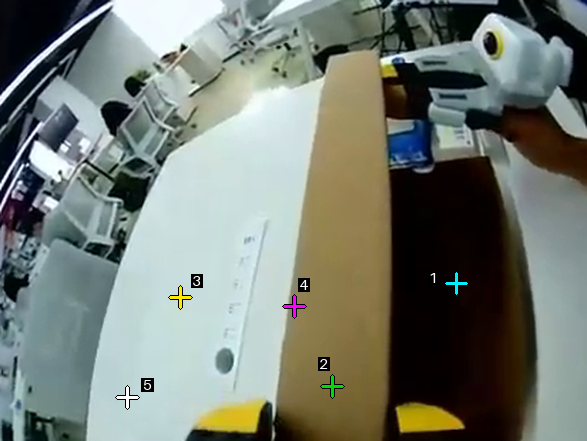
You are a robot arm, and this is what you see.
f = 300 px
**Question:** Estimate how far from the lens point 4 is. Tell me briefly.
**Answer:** The camera is 0.116 m from point 4.

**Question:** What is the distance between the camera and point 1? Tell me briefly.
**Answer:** I'd say 0.281 m.

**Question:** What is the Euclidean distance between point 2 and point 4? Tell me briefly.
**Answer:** Best guess: 0.035 m.

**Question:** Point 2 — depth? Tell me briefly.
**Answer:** I'd estimate 0.093 m.

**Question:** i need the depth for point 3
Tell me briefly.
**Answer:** Approximately 0.571 m.

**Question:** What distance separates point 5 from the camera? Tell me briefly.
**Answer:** Maybe 0.521 m.

